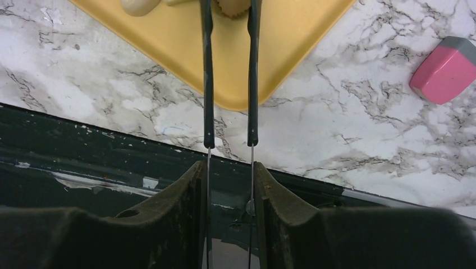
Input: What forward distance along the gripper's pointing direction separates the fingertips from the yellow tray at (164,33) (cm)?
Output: Estimated 11.1 centimeters.
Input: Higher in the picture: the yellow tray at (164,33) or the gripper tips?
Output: The yellow tray at (164,33) is higher in the picture.
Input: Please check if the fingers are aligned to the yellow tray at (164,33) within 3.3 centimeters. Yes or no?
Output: no
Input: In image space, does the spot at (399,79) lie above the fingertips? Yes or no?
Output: Yes.
